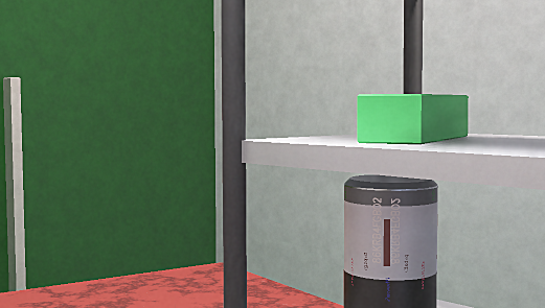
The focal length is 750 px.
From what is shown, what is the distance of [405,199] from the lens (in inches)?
19.79

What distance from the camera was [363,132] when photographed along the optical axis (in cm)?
49.4

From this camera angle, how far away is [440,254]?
2861 mm

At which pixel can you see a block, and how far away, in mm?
(411, 118), 478 mm

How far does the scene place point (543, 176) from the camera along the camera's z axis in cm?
36.6

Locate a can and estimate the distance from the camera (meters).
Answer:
(390, 265), 0.506 meters

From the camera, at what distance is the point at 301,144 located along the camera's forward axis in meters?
0.490

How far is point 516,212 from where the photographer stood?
2649 millimetres

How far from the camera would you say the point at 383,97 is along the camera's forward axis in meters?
0.486

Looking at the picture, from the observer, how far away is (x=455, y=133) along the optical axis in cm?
55.0
